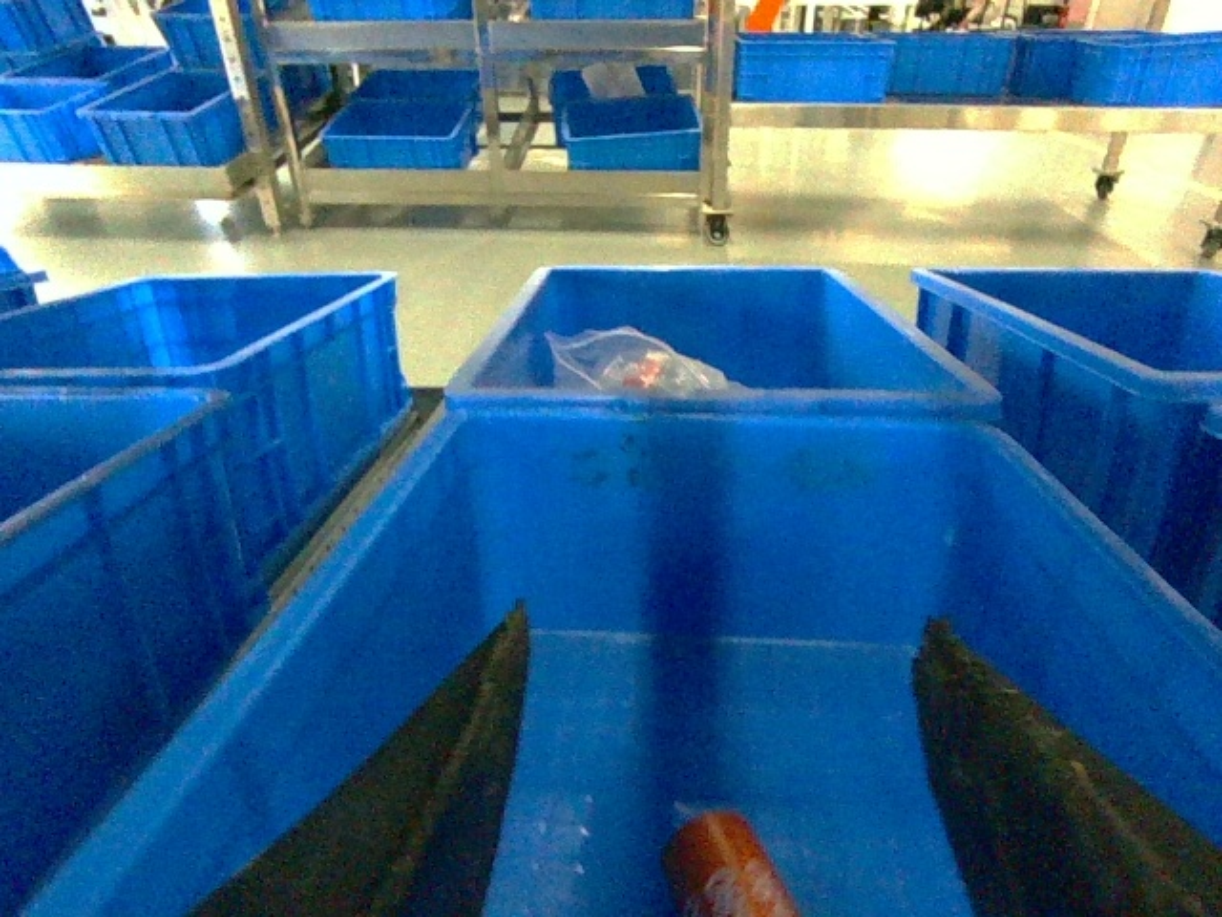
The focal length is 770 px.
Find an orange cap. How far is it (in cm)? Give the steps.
Pixel: (724, 866)
Opposite edges: (665, 864), (774, 864)
Span in pixels = 774 − 665 = 109 px
Real span ≈ 4.7 cm
Depth = focal length × real span / span in pixels = 770 × 4.7 / 109 = 33.2 cm
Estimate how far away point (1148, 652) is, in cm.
28.2
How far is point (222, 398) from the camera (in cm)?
48.7
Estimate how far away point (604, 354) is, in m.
0.71
